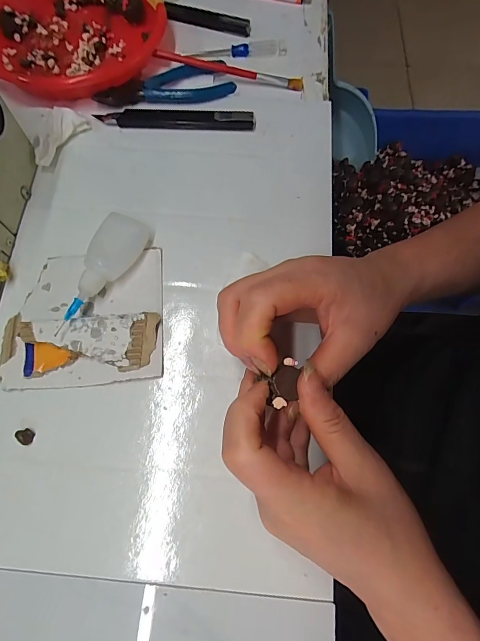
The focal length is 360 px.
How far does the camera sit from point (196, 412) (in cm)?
24.6

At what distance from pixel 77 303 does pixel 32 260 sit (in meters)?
0.067

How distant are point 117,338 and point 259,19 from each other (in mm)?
360

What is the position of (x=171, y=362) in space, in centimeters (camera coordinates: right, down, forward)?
(-5.0, 3.1, 25.8)

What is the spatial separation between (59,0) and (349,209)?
0.516 m

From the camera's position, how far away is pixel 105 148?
32.4 cm

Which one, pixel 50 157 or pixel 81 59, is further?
pixel 81 59

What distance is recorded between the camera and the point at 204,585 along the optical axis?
21.0 centimetres

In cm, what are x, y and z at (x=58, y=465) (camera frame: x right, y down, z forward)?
(-12.2, 9.7, 23.2)

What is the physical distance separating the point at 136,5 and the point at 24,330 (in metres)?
0.349

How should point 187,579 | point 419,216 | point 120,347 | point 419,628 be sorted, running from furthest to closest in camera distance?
point 419,216
point 120,347
point 187,579
point 419,628

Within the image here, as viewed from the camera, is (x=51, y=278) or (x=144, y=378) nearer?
(x=144, y=378)

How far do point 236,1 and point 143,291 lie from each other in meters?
0.337

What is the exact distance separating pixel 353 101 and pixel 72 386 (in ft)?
2.377

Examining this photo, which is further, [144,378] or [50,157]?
[50,157]

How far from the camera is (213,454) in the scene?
237 mm

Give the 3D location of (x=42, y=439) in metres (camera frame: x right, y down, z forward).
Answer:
(-0.135, 0.081, 0.237)

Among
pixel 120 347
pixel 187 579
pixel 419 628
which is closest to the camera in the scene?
pixel 419 628

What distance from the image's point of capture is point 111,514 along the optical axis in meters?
0.221

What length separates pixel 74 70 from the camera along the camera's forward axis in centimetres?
34.3

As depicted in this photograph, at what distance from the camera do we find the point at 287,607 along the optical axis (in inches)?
8.15

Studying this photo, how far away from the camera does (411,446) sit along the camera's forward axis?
11.09 inches

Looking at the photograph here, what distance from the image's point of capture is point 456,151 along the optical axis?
30.81 inches
